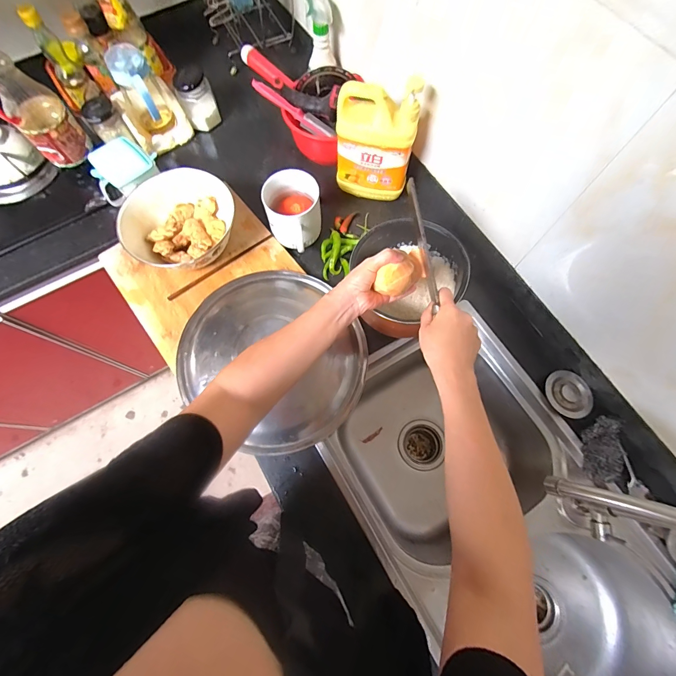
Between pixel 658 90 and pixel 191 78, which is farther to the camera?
pixel 191 78

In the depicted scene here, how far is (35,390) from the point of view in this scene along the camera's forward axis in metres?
1.088

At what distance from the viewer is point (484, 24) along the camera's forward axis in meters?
0.465

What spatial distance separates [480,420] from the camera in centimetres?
36.3

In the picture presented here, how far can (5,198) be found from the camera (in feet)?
2.478

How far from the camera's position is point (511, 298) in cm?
68.7

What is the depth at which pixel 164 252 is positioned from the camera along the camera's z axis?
26.22 inches

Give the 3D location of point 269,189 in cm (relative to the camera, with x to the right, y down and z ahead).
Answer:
(-13.1, -28.5, 65.4)

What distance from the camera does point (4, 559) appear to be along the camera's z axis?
180mm

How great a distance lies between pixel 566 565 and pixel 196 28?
1.517 metres

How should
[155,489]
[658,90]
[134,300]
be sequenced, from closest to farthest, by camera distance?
[155,489] → [658,90] → [134,300]

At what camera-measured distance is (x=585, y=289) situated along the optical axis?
0.542 metres

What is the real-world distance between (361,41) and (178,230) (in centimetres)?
53.0

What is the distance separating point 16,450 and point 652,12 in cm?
190.2

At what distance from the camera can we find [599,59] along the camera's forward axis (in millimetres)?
369

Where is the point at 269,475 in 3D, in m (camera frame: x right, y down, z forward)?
(-0.117, 0.237, 0.590)

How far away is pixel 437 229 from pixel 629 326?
0.330m

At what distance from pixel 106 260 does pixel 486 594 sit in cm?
82.6

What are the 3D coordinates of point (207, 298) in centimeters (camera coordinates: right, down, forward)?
(-25.6, -7.8, 66.9)

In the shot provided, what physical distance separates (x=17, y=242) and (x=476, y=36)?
36.83 inches

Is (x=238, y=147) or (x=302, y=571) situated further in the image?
(x=238, y=147)

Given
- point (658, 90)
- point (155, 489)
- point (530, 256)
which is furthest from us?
point (530, 256)

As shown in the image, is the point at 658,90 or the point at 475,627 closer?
the point at 475,627
